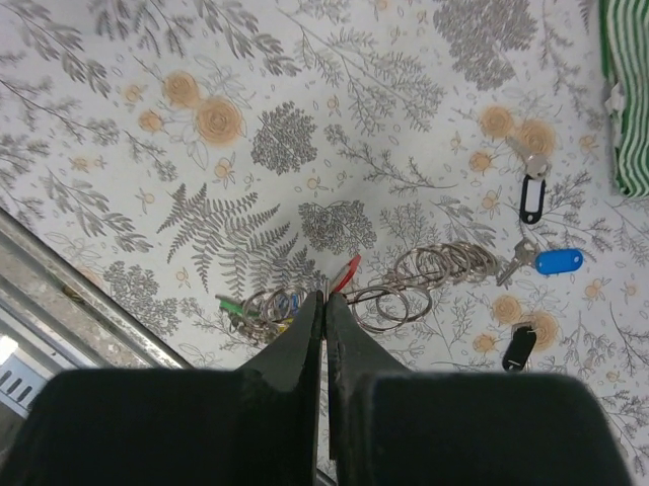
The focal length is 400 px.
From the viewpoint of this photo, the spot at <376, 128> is 0.353 metres away.
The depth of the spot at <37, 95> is 0.329 metres.
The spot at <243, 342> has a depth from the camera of 0.363 metres.
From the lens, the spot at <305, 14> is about 0.339 metres away.
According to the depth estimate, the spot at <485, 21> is 0.352 metres from the camera.
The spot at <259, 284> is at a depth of 0.359 metres.
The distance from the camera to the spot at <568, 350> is 0.389 metres.
